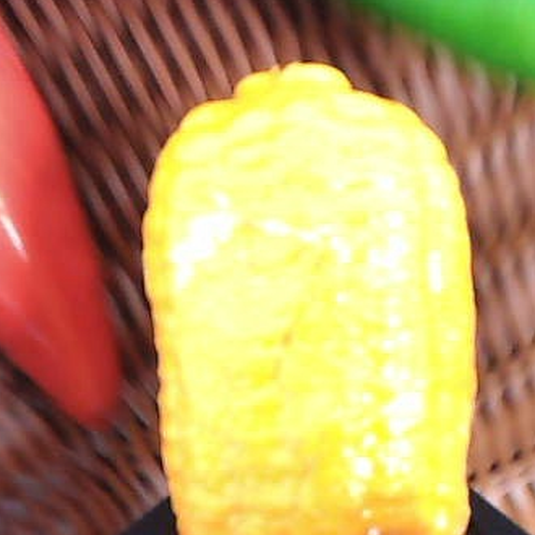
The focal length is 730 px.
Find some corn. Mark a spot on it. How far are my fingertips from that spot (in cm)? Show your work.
Where the fingertips would meet: at (329, 505), depth ≈ 12.3 cm
Corn: at (308, 409), depth ≈ 9.0 cm
Forward = object depth − fingertip depth = 9.0 − 12.3 = -3.3 cm
Right of the fingertips ≈ -0.3 cm
Down from the fingertips ≈ -2.0 cm
Distance = √(forward² + right² + down²) = √((-3.3)² + (-0.3)² + (-2.0)²) = 3.9 cm
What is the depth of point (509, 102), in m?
0.153
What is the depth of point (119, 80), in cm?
15.1
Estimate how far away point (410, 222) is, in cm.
9.0
